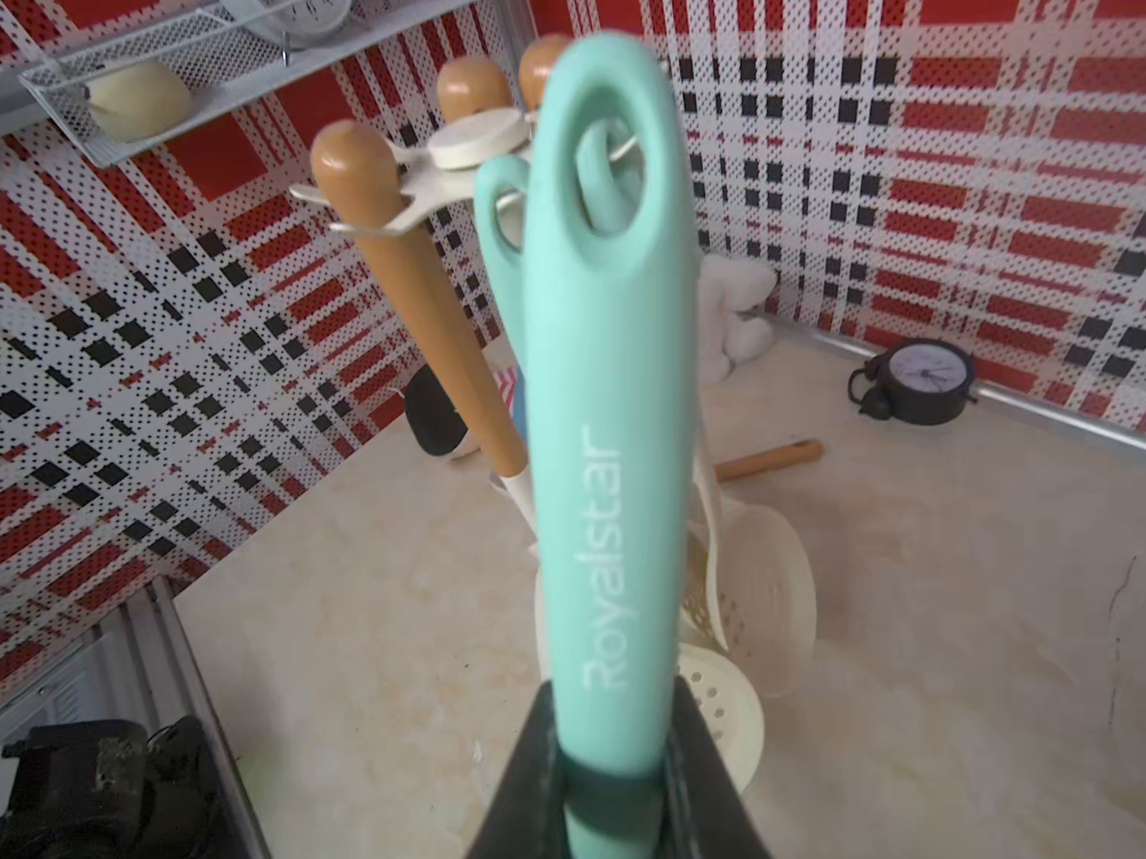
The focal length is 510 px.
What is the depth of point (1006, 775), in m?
0.345
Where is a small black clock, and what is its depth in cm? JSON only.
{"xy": [921, 374], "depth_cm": 53.6}
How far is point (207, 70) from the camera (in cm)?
43.8
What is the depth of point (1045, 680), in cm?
37.3
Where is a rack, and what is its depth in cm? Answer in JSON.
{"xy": [229, 65], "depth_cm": 45.0}
